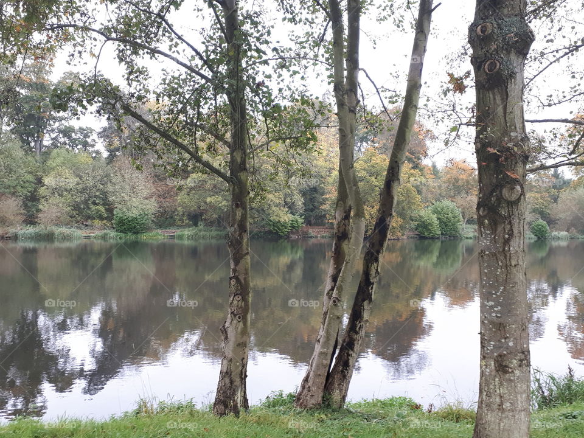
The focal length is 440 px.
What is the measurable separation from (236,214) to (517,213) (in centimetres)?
282

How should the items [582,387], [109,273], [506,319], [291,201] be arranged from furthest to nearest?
1. [291,201]
2. [109,273]
3. [582,387]
4. [506,319]

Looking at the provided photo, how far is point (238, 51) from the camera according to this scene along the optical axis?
4121 mm

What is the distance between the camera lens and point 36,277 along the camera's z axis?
16.1m

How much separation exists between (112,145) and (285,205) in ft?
50.8

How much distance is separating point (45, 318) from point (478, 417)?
11273mm

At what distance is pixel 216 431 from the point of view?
373 centimetres

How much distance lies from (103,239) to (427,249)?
22.9 meters

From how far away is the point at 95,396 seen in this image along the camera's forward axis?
6906 millimetres

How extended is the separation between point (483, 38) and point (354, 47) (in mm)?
2501

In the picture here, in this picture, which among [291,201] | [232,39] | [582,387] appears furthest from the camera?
[291,201]

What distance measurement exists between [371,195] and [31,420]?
2769 centimetres

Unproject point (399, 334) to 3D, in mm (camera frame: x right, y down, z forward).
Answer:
(2597, 2773, 10500)

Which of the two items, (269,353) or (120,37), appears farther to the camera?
(269,353)

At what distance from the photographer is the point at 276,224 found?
34562 mm

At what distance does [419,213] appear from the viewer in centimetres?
3744

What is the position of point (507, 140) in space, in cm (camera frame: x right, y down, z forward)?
(127, -46, 257)

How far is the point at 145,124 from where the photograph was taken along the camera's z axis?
4383mm

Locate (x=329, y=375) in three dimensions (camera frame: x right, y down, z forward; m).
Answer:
(0.45, 1.88, 5.25)

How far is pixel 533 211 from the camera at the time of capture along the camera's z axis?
44.0m

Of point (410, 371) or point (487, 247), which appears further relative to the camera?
point (410, 371)

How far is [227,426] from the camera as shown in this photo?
398 centimetres

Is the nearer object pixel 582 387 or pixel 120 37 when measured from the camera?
pixel 120 37
